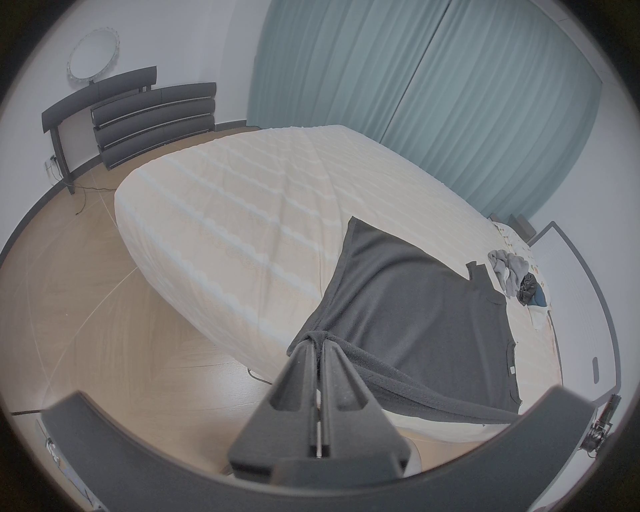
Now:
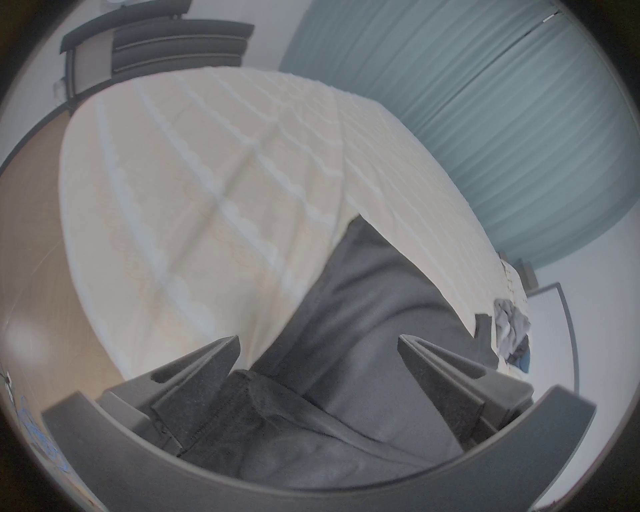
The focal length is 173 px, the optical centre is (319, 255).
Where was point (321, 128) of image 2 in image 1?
[311, 169]
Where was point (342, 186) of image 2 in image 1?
[338, 203]
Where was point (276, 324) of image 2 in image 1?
[329, 275]
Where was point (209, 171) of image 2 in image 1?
[265, 212]
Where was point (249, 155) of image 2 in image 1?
[281, 199]
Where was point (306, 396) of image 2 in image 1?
[355, 306]
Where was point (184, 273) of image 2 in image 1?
[277, 261]
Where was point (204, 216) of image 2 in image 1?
[275, 234]
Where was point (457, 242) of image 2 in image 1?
[433, 217]
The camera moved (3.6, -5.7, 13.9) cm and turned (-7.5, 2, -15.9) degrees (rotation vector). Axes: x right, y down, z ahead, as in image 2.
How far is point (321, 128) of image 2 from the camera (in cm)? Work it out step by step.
Same point in image 1: (311, 169)
Lens distortion: too large to triangulate
Depth by eye ~ 28.9 cm
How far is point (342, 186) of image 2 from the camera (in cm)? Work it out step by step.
Same point in image 1: (338, 203)
Lens distortion: small
With the camera's turn undone = (338, 203) rotated by (7.5, -2, 15.9) degrees = (350, 185)
Parallax in x = 350 - 342 = 8 px, too small to triangulate
Depth by eye ~ 22.6 cm
